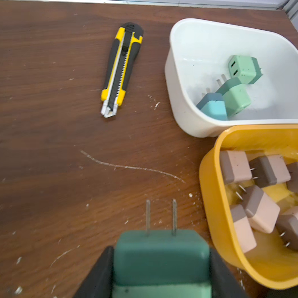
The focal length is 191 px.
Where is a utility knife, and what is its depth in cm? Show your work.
Pixel: (122, 69)
Edge pixels: (107, 66), (131, 74)
Span in the image = √((131 - 107)² + (74 - 66)²) = 25 px
Actual span ≈ 3.5 cm
Depth = focal length × actual span / span in the image = 191 × 3.5 / 25 = 26.7 cm
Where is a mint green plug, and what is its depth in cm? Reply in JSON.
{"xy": [161, 263], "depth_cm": 7.3}
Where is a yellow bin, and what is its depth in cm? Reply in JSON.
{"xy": [215, 146], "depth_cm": 21.6}
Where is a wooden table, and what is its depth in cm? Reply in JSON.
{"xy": [2, 134], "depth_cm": 22.0}
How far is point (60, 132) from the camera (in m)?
0.239
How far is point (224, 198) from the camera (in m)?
0.198
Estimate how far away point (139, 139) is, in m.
0.265
